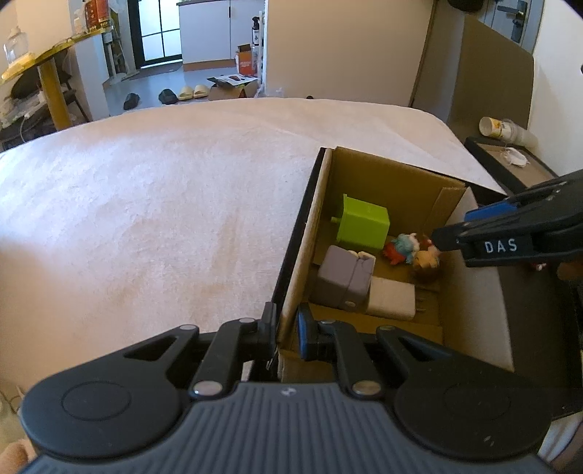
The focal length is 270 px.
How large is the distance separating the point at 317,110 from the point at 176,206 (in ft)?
1.228

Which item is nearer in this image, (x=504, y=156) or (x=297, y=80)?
(x=504, y=156)

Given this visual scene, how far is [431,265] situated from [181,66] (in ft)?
10.120

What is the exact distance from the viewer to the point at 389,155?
435 millimetres

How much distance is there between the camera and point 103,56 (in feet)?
5.950

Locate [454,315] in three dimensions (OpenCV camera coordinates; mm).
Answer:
(154, 66, 209)

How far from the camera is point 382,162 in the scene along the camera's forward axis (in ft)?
0.799

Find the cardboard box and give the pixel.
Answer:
(321, 204)

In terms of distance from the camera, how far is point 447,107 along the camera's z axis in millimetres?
644

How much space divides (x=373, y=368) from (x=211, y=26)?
2.808 metres

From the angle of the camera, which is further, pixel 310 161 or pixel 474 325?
pixel 310 161

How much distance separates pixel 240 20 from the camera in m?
1.827

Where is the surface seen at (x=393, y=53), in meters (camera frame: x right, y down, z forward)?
(0.614, -1.105, 1.200)

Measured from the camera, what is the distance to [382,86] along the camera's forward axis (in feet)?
4.523

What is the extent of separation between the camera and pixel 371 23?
41.76 inches

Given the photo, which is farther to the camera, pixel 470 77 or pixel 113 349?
pixel 470 77

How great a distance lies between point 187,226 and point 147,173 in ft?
0.515

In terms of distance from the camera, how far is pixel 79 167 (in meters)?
0.403
